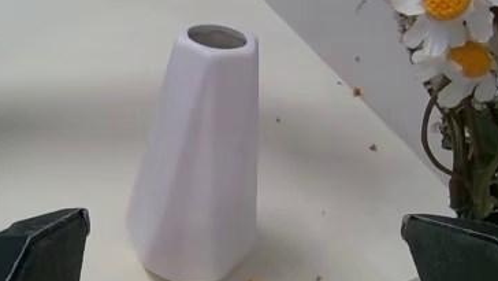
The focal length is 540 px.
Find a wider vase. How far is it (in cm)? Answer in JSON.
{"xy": [190, 221], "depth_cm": 29.6}
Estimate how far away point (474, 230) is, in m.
0.08
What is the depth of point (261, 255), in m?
0.37
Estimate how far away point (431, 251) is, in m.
0.10
